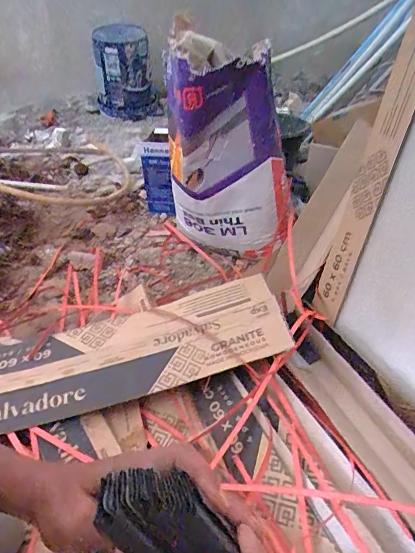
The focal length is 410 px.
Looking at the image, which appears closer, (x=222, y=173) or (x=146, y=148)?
(x=222, y=173)

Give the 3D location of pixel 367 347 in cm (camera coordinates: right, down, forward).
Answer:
(26.6, 11.9, 68.1)

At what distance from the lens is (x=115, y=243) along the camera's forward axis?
1153 mm

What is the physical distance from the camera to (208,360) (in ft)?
2.128

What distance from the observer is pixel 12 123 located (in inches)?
75.79

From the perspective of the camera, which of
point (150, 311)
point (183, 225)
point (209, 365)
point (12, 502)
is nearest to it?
point (12, 502)

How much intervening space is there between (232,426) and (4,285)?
667 mm

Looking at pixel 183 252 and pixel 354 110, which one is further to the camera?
pixel 354 110

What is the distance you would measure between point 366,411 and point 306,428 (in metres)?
0.104

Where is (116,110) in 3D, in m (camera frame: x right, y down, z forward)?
(-0.426, -0.775, 1.910)

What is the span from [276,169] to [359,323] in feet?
1.270

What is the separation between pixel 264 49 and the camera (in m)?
0.815

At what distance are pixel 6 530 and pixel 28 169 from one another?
4.820ft

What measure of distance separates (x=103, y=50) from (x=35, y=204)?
41.66 inches

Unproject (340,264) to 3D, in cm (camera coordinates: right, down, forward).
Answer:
(23.2, -2.2, 71.5)

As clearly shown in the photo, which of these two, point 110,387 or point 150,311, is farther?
point 150,311

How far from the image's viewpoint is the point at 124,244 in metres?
1.149

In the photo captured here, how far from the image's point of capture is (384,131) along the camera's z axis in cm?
64.3

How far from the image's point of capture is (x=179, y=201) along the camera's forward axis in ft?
3.293

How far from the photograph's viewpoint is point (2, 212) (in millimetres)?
1184

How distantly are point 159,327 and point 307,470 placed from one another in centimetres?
32.6

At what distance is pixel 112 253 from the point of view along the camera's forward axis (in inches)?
43.70

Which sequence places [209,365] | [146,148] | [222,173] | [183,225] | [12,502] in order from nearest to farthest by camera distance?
[12,502], [209,365], [222,173], [183,225], [146,148]
